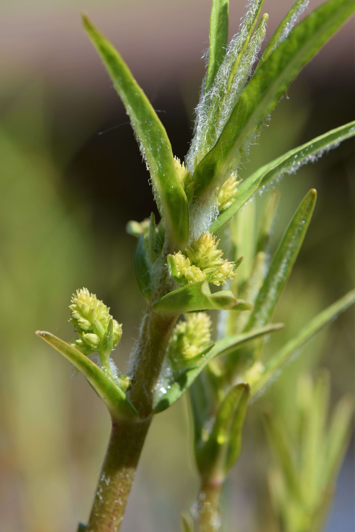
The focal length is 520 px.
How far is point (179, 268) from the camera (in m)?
0.102
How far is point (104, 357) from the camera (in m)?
0.110
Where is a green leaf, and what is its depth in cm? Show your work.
Position in the image: (148, 140)
Edges: (84, 14), (186, 242)
Span in the image = √((186 − 84)² + (242 − 14)²) = 250 px
Actual span ≈ 4.5 cm
Depth = focal length × actual span ÷ span in the image = 520 × 4.5 ÷ 250 = 9.4 cm
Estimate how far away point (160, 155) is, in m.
0.096
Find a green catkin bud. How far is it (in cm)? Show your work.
Position in the image: (92, 325)
Edges: (80, 289), (105, 359)
Span in the image = √((105 − 80)² + (359 − 289)²) = 74 px
Actual span ≈ 1.6 cm
Depth = focal length × actual span ÷ span in the image = 520 × 1.6 ÷ 74 = 11.2 cm
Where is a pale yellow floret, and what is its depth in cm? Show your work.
Position in the image: (204, 262)
Edges: (175, 253), (233, 272)
Span in the image = √((233 − 175)² + (272 − 253)²) = 61 px
Actual span ≈ 1.2 cm
Depth = focal length × actual span ÷ span in the image = 520 × 1.2 ÷ 61 = 10.2 cm
